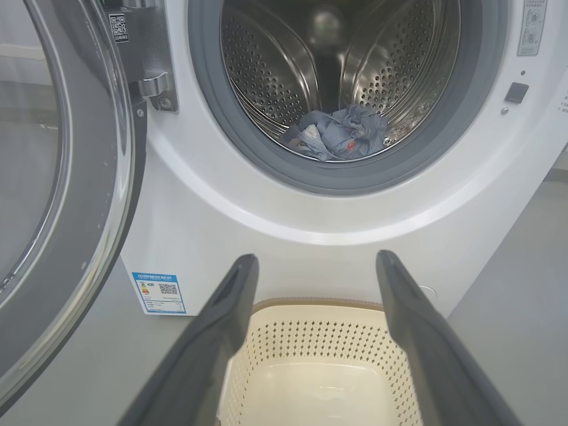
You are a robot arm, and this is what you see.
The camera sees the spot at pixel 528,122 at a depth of 31.0 cm.
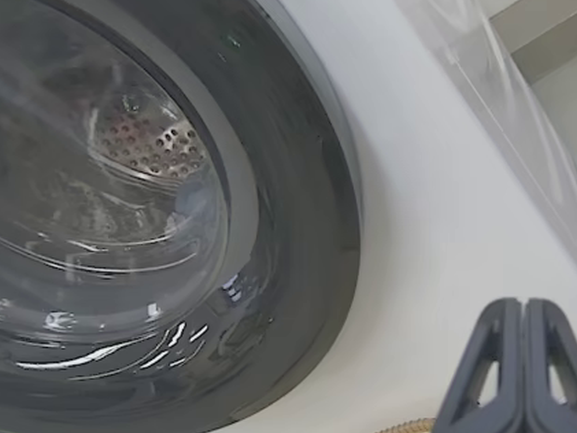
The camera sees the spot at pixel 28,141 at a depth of 56.4 cm.
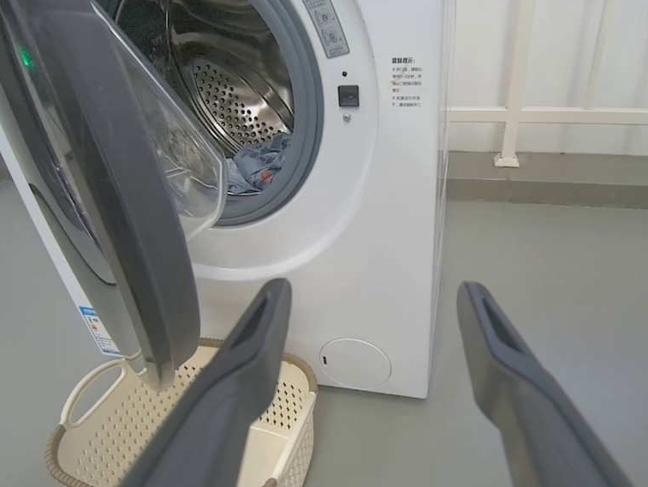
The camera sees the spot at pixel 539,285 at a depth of 85.1 cm.
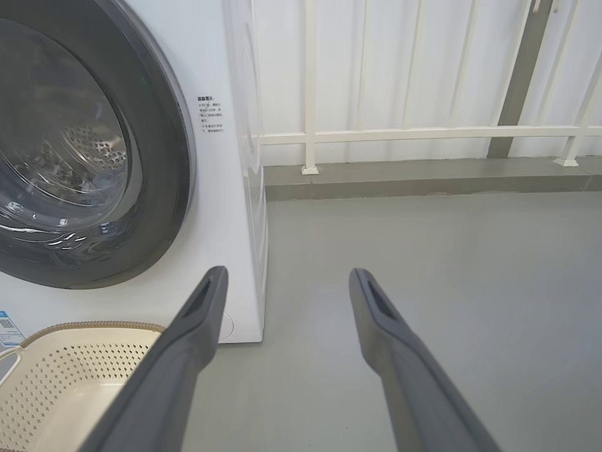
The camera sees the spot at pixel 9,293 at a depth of 52.4 cm.
